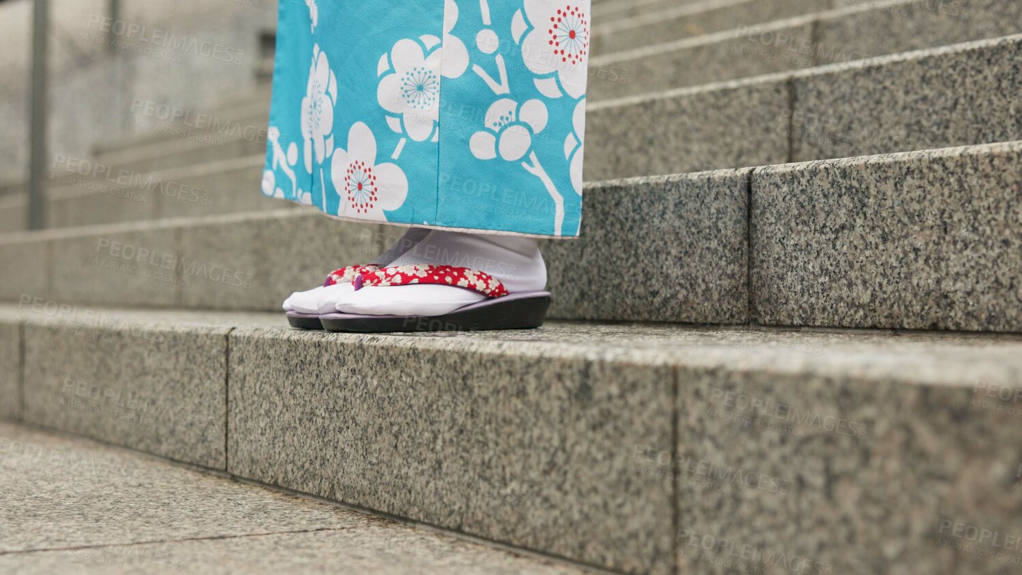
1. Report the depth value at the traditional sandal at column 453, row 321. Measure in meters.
Approx. 1.611m.
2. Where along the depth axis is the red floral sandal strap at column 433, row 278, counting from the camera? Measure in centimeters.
Approx. 160.1cm.
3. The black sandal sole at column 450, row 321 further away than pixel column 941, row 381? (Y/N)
Y.
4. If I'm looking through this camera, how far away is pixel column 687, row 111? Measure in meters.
Approx. 2.004m.
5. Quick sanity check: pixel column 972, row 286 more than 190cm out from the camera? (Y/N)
N.
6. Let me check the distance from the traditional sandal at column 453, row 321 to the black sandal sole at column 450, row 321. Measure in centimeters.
Approx. 0.4cm.
